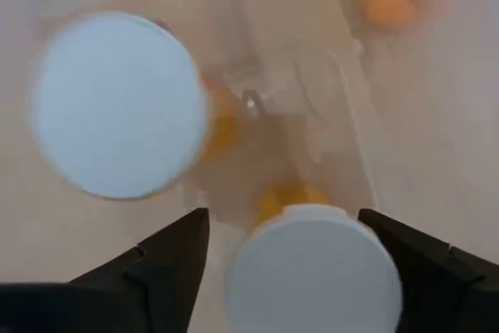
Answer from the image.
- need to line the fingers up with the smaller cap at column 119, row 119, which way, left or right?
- left
